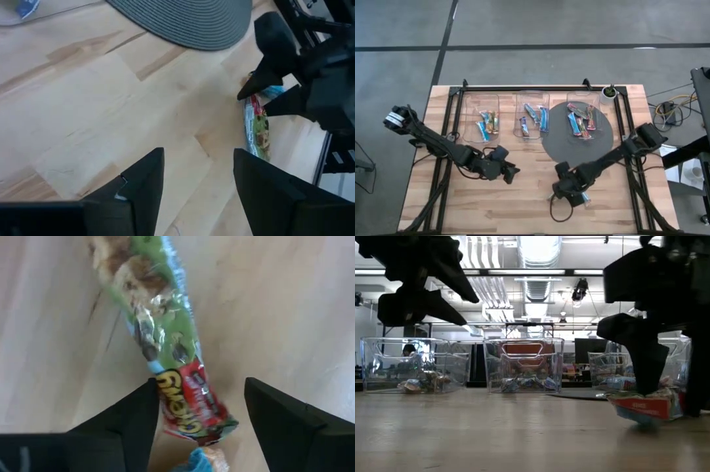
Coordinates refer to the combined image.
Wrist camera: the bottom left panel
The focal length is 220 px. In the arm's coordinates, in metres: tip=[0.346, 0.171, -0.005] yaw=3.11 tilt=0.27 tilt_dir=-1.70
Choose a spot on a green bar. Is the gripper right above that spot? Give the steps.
Green bar: pixel (169, 347)
Going straight down, the gripper lands at: (208, 389)
Error right in the picture ≈ -0.018 m
Error up in the picture ≈ 0.023 m
Picture right, in the arm's axes = (cos(yaw), sin(yaw)) = (cos(3.11), sin(3.11)) = (-1.000, 0.032)
Picture up, in the arm's axes = (-sin(yaw), cos(yaw)) = (-0.032, -1.000)
Move = error right × picture right + error up × picture up = -0.018 × (-1.000, 0.032) + 0.023 × (-0.032, -1.000) = (0.017, -0.024) m
New position = tip + move = (0.346, 0.171) + (0.017, -0.024) = (0.363, 0.147) m
Distance to move = √(0.017² + (-0.024)²) = 0.029 m
Lined up (within 0.02 m)? 0.029 ≥ 0.02, so no
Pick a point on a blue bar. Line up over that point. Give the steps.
Blue bar: pixel (202, 463)
Going straight down, the gripper lands at: (208, 389)
Error right in the picture ≈ -0.003 m
Error up in the picture ≈ -0.034 m
Picture right, in the arm's axes = (cos(yaw), sin(yaw)) = (cos(3.11), sin(3.11)) = (-1.000, 0.032)
Picture up, in the arm's axes = (-sin(yaw), cos(yaw)) = (-0.032, -1.000)
Move = error right × picture right + error up × picture up = -0.003 × (-1.000, 0.032) + (-0.034) × (-0.032, -1.000) = (0.004, 0.034) m
New position = tip + move = (0.346, 0.171) + (0.004, 0.034) = (0.350, 0.205) m
Distance to move = √(0.004² + 0.034²) = 0.034 m
Already lined up (within 0.02 m)? 0.034 ≥ 0.02, so no
